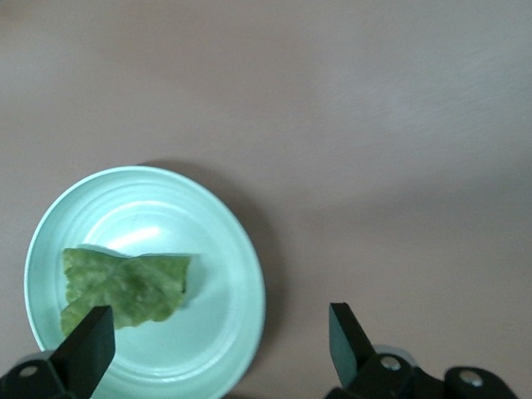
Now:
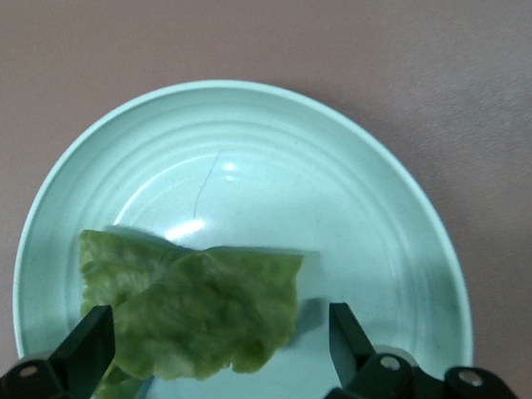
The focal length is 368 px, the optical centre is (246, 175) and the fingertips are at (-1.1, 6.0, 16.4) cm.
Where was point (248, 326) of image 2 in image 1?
[159, 297]
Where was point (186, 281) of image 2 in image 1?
[126, 275]
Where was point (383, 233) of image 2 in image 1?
[230, 243]
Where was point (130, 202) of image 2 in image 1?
[92, 230]
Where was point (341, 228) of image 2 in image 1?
[210, 242]
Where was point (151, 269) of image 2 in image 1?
[106, 269]
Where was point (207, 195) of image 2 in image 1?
[137, 225]
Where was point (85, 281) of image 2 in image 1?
[67, 278]
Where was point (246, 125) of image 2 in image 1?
[156, 185]
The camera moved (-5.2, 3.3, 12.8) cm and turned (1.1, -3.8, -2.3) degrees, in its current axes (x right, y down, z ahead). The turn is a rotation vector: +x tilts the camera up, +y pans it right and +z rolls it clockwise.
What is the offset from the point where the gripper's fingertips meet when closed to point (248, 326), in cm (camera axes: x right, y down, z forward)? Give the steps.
In image 1: (159, 297)
Lens distortion: small
Corrected for the turn = (159, 297) rotated by (-1.1, 3.8, 2.3) degrees = (179, 300)
Parallax in x = 179 - 248 = -69 px
Pixels from centre = 179 - 246 = -67 px
Depth = (focal length * move right - pixels from centre * move ahead) / parallax = (368 * (-5.2) - (-67) * 12.8) / (-69) = (-1913.6 - (-857.6)) / (-69) = -1056 / (-69) = 15.3 cm
Right of the camera = (x - centre x) * depth / focal length = (248 - 246) * 15.3 / 368 = 0.1 cm
Down from the camera = (y - centre y) * depth / focal length = (326 - 175) * 15.3 / 368 = 6.3 cm
From the fingertips = (right, down, depth) - fingertips = (0.1, 6.3, 15.3) - (-1.1, 6.0, 16.4) = (1.2, 0.3, -1.1) cm
Between the fingers? yes
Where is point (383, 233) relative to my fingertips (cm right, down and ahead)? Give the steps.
In image 1: (230, 243)
Lens distortion: small
Corrected for the turn = (230, 243) rotated by (-1.1, 3.8, 2.3) degrees = (252, 250)
Parallax in x = 252 - 383 = -131 px
Pixels from centre = 252 - 246 = 6 px
Depth = (focal length * move right - pixels from centre * move ahead) / parallax = (368 * (-5.2) - 6 * 12.8) / (-131) = (-1913.6 - 76.8) / (-131) = -1990.4 / (-131) = 15.2 cm
Right of the camera = (x - centre x) * depth / focal length = (383 - 246) * 15.2 / 368 = 5.7 cm
Down from the camera = (y - centre y) * depth / focal length = (233 - 175) * 15.2 / 368 = 2.4 cm
From the fingertips = (right, down, depth) - fingertips = (5.7, 2.4, 15.2) - (-1.1, 6.0, 16.4) = (6.8, -3.6, -1.2) cm
Between the fingers? no
